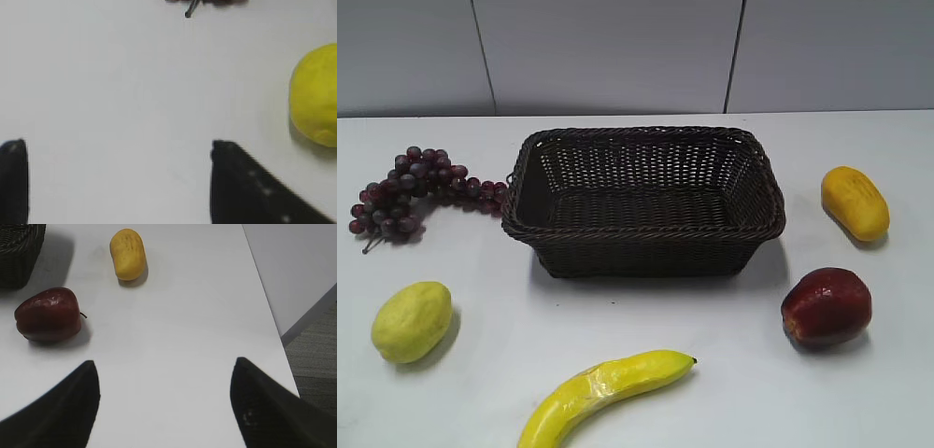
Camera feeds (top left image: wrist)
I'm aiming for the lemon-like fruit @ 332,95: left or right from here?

From what I can see, right.

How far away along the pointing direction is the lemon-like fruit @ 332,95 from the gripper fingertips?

I'd say 7.1 in.

